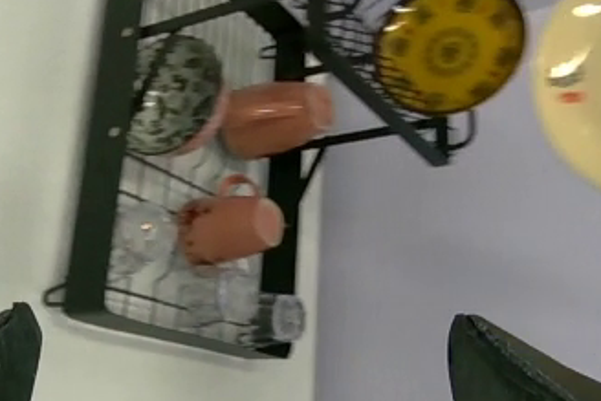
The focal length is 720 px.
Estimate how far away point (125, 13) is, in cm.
63.4
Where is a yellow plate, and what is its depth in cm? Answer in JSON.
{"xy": [449, 44], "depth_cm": 70.4}
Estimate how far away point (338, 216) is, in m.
1.036
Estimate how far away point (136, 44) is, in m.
0.611
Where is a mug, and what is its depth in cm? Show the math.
Location: (229, 226)
Edges: (180, 247), (270, 201)
Size in pixels = sqrt((270 - 180)**2 + (247 - 201)**2) = 101 px
True size ~ 9.7 cm
Distance from the camera = focal length * true size / size in pixels = 720 * 9.7 / 101 = 69.1 cm
